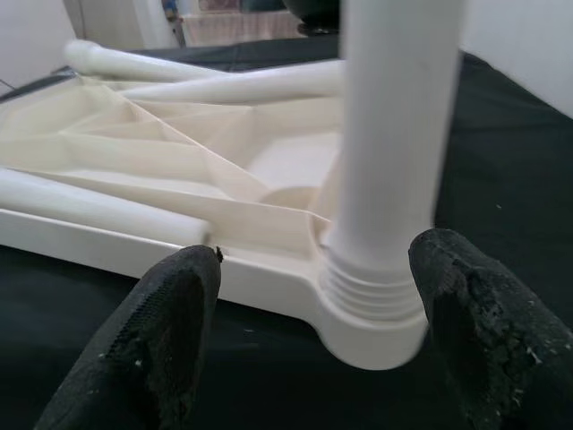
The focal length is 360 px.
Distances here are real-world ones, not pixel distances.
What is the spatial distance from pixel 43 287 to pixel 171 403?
20.6cm

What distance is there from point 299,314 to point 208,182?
147mm

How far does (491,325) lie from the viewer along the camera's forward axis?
0.06 metres

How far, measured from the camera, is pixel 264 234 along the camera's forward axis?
209mm

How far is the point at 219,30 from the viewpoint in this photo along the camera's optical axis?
112.3 cm

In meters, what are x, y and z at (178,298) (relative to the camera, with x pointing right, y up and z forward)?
(-0.022, -0.019, 0.074)

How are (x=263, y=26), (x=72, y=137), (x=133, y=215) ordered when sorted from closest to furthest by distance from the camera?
1. (x=133, y=215)
2. (x=72, y=137)
3. (x=263, y=26)

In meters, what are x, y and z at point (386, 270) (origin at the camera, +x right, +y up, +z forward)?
(0.041, -0.026, 0.150)

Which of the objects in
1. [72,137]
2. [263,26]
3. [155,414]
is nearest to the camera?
[155,414]

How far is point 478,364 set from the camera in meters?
0.07

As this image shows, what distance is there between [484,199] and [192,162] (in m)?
0.24

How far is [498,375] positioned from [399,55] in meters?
0.10

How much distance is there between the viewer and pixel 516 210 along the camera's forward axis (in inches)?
10.73

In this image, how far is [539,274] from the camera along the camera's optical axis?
0.22 meters

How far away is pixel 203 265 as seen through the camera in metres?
0.09

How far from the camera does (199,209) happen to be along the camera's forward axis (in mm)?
223

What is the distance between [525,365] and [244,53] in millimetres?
846

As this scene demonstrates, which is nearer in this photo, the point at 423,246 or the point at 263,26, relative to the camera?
the point at 423,246

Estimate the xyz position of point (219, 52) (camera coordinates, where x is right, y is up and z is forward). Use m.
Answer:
(-0.153, 0.352, 0.816)

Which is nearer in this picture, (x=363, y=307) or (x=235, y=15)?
(x=363, y=307)

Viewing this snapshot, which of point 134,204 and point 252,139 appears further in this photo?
point 252,139

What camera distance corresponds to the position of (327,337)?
175 mm
